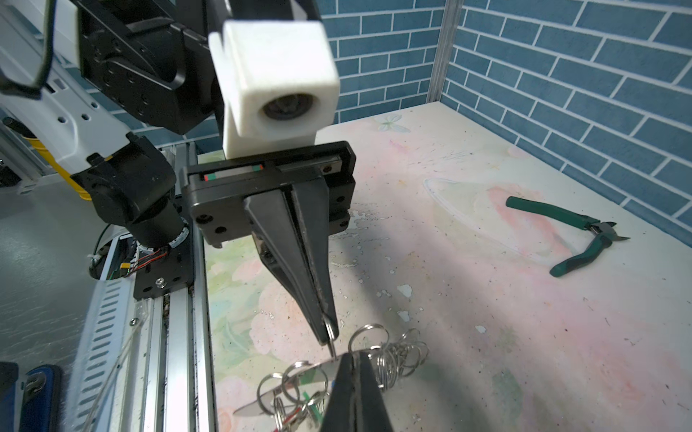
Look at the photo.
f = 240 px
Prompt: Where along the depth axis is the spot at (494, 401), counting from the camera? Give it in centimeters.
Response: I'd say 25.7cm.

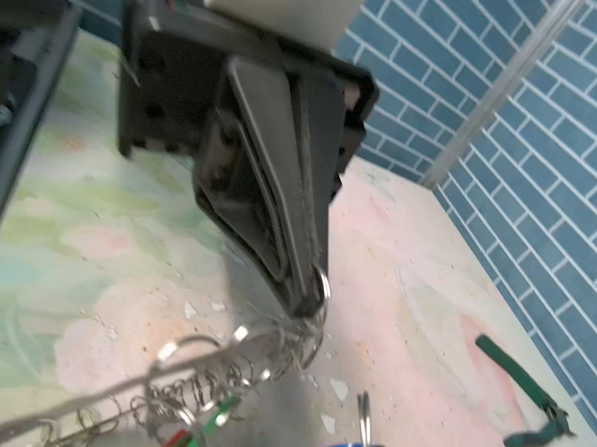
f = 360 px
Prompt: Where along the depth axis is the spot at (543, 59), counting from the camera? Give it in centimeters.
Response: I'd say 71.9cm.

